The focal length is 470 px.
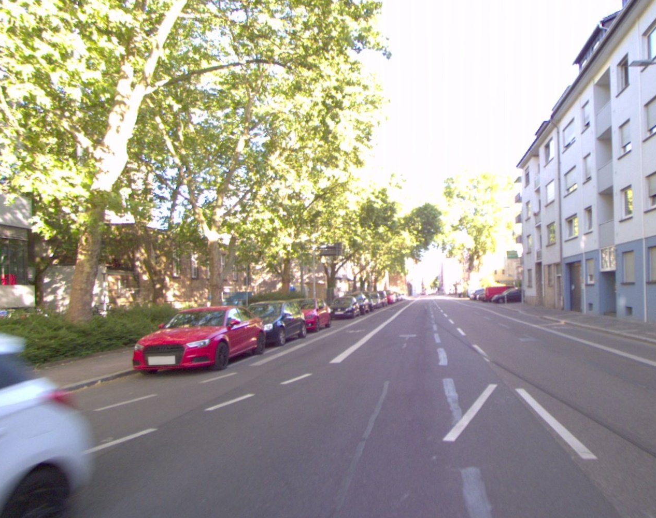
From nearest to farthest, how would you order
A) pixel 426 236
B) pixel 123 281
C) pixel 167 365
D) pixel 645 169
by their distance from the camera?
pixel 167 365, pixel 645 169, pixel 123 281, pixel 426 236

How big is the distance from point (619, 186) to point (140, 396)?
1990cm

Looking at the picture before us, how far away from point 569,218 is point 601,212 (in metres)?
4.89

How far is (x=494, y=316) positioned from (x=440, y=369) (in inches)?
778

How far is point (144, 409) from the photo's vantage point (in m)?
8.00

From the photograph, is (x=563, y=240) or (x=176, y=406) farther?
(x=563, y=240)

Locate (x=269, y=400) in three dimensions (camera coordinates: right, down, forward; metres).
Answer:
(-0.85, 2.31, 7.84)

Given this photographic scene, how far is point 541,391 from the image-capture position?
7.08m

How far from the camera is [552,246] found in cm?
3027

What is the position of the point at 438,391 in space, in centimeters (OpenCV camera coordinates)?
(193, 225, 765)

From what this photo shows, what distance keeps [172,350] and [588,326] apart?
15976 millimetres

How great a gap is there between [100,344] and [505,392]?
1093cm

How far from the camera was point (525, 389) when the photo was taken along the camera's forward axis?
7.33 m

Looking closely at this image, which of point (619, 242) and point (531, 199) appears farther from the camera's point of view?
point (531, 199)

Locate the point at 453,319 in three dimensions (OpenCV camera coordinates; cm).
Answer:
(698, 331, 2456)

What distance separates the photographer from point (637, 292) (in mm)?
17259

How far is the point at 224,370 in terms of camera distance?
10915 millimetres

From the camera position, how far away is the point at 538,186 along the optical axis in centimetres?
3478

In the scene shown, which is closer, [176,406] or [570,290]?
[176,406]

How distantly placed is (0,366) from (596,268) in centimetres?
2432

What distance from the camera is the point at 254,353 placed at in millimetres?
13115

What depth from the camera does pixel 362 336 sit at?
1799 cm

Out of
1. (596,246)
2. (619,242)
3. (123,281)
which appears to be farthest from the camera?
(123,281)
